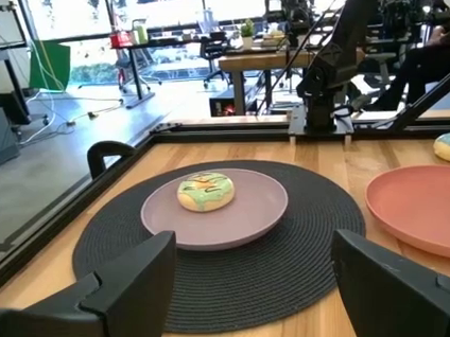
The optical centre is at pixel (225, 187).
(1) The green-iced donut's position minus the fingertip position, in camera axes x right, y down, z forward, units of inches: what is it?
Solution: (-1.5, -0.6, 14.5)
